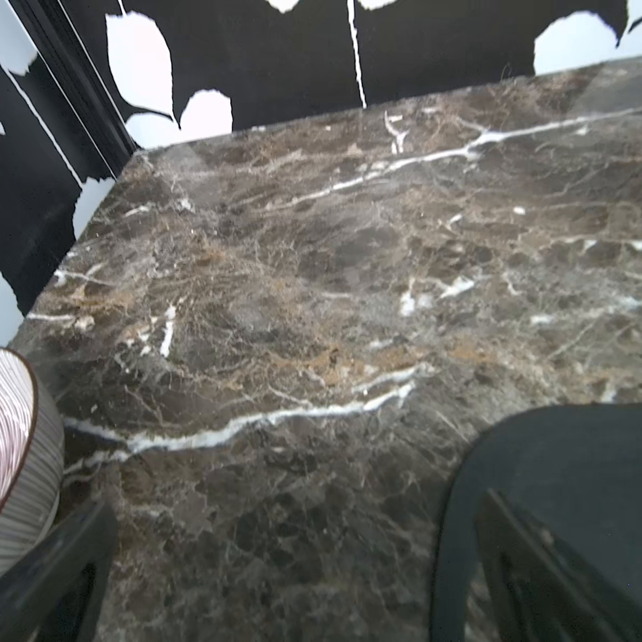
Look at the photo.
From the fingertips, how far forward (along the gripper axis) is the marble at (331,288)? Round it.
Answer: 15 centimeters more.
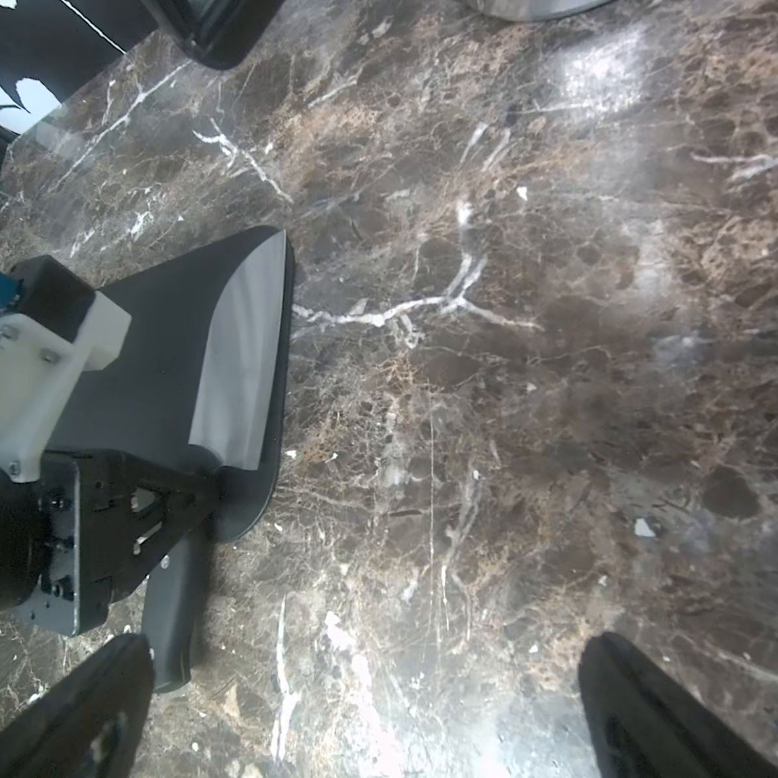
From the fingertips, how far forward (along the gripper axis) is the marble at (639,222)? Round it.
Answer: 14 centimeters more.
